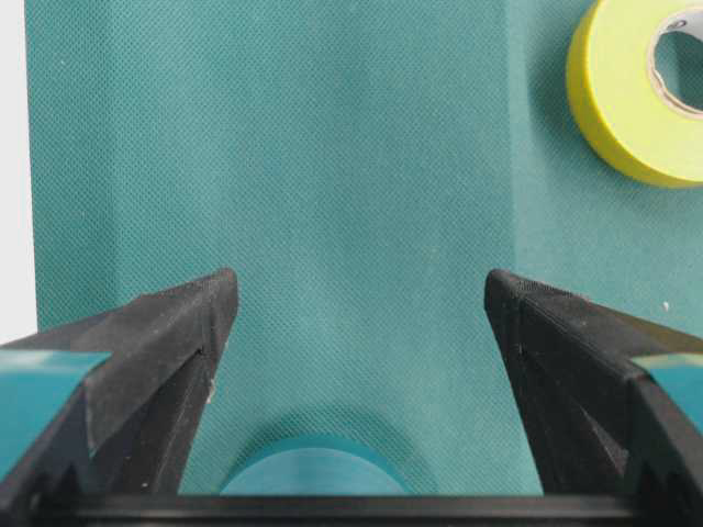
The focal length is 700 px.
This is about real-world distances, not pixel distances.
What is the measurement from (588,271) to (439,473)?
0.082 meters

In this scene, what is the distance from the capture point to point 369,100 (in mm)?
229

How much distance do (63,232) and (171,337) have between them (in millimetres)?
115

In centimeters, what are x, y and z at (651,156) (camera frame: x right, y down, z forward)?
(9.6, -3.1, 21.4)

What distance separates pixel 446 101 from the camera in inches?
9.05

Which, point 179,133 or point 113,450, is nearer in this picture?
point 113,450

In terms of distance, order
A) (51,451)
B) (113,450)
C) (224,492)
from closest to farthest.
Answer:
(51,451), (113,450), (224,492)

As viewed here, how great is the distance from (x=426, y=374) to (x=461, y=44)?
109mm

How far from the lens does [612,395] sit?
0.094 m

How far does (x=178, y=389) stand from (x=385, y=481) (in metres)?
0.105

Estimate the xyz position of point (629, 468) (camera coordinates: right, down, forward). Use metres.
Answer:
(0.038, 0.027, 0.090)

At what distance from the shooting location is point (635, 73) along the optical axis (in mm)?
214

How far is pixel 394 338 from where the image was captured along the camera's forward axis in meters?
0.228

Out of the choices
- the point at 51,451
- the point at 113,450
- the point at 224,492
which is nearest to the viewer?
the point at 51,451

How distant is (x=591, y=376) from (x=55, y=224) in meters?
0.179

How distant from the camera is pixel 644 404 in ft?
0.287

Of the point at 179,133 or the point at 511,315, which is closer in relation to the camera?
the point at 511,315

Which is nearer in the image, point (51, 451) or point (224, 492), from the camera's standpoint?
point (51, 451)

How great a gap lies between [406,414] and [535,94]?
0.372 ft

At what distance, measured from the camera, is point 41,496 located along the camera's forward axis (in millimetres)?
88

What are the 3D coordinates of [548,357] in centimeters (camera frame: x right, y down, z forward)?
(3.6, 1.7, 12.0)

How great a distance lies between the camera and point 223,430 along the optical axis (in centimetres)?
22.6

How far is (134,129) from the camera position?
8.90 inches
